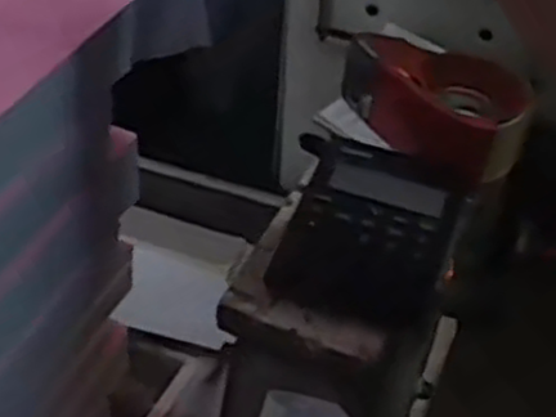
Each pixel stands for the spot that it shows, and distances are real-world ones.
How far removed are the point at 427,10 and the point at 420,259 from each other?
10.86 inches

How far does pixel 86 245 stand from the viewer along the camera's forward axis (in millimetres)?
639

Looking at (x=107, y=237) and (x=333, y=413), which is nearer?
(x=333, y=413)

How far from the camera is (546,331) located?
3.570 ft

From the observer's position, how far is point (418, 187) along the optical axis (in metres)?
0.664

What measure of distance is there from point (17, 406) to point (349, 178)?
0.284 meters

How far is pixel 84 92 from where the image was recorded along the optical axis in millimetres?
562

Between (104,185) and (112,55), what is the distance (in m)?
0.100

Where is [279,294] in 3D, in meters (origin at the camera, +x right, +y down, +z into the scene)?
(0.001, 0.054, 0.586)

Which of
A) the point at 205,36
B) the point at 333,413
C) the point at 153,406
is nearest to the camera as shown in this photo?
the point at 333,413

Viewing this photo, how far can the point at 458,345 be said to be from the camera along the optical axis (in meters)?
0.898

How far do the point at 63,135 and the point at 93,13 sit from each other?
3.05 inches

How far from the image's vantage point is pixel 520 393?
0.886 meters

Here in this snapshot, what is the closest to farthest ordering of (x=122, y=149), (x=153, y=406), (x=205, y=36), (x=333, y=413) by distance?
(x=333, y=413)
(x=122, y=149)
(x=153, y=406)
(x=205, y=36)

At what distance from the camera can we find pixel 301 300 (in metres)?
0.584

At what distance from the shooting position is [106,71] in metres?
0.579

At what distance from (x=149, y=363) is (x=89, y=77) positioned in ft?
1.337

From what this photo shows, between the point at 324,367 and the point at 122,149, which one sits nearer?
the point at 324,367

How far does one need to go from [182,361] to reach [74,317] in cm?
24.8

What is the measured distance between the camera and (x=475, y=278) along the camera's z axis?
2.965 feet

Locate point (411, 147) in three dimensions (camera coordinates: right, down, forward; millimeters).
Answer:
(101, -47, 698)

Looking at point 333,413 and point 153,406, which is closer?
point 333,413

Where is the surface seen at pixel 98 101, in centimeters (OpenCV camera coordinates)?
(-11.5, -6.9, 58.5)
